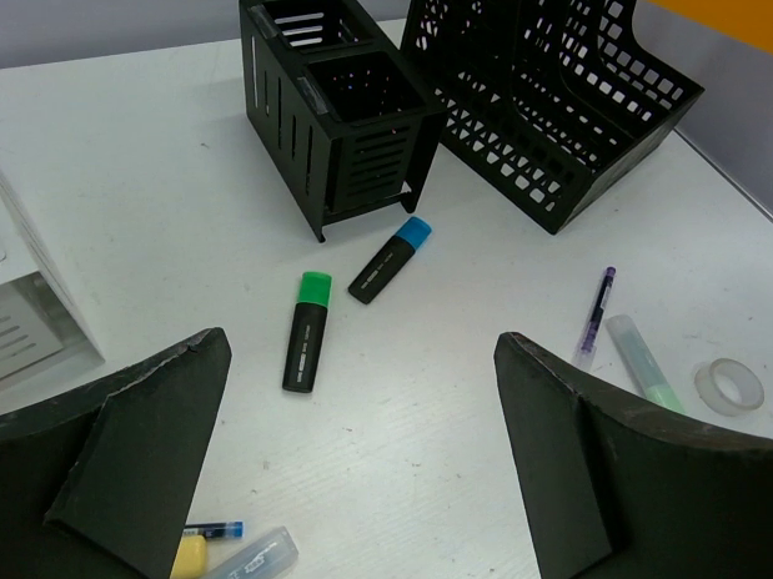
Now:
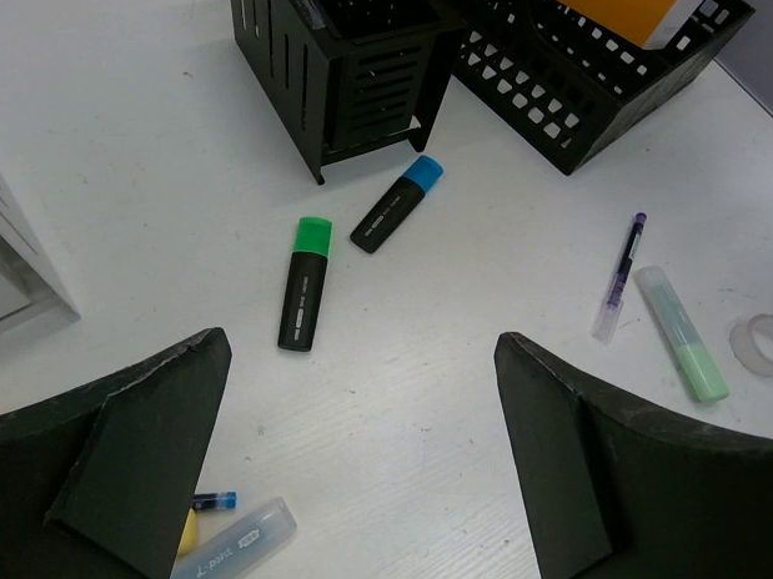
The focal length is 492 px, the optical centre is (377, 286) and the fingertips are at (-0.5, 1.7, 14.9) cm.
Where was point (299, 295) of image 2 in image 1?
[301, 341]
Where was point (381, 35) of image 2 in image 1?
[375, 119]
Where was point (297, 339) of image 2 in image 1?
[300, 381]
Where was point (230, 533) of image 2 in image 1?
[237, 559]
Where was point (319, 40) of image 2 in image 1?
[322, 123]
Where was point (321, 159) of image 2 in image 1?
[322, 219]
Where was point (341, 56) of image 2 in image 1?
[341, 137]
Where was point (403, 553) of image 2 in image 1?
out of view
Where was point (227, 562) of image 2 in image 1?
out of view
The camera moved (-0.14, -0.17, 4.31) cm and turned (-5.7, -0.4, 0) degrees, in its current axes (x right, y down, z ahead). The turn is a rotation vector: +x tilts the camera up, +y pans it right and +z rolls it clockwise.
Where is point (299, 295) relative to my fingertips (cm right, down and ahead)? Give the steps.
In image 1: (301, 341)
Lens distortion: small
With the camera's turn undone = (301, 341) rotated by (5.7, 0.4, 0) degrees = (305, 292)
Disparity in x = 305 - 299 = 6 px, too small to triangulate
Estimated depth ~ 35.3 cm
Right of the camera = (x - centre x) * depth / focal length = (299 - 377) * 35.3 / 492 = -5.6 cm
Down from the camera = (y - centre y) * depth / focal length = (295 - 286) * 35.3 / 492 = 0.6 cm
From the fingertips = (right, down, depth) - fingertips = (-5.6, 0.6, 35.3) - (-0.5, 1.7, 14.9) = (-5.1, -1.1, 20.4) cm
Between the fingers? no
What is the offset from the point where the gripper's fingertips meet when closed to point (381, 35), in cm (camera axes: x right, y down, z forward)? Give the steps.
In image 1: (375, 119)
Lens distortion: small
With the camera's turn undone = (375, 119) rotated by (5.7, 0.4, 0) degrees = (378, 62)
Disparity in y = 62 - 35 = 27 px
Pixels from centre = 62 - 286 = -224 px
Depth = (focal length * move down - pixels from centre * move ahead) / disparity = (492 * (-0.17) - (-224) * 4.31) / 27 = (-83.64 - (-965.44)) / 27 = 881.8 / 27 = 32.7 cm
Right of the camera ~ 0.3 cm
Down from the camera ~ -16.9 cm
From the fingertips = (right, down, depth) - fingertips = (0.3, -16.9, 32.7) - (-0.5, 1.7, 14.9) = (0.8, -18.6, 17.8) cm
Between the fingers? no
